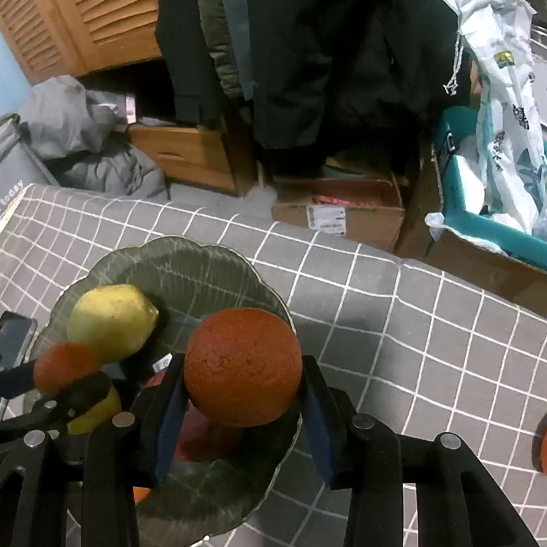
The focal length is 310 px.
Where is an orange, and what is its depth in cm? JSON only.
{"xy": [242, 363], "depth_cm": 9.3}
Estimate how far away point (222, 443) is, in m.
0.16
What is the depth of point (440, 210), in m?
0.33
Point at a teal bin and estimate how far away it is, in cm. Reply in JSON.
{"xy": [459, 122], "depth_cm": 35.1}
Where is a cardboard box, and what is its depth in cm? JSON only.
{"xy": [366, 209], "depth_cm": 53.6}
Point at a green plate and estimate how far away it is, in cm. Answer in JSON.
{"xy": [190, 280], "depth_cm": 27.5}
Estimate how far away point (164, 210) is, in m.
0.31
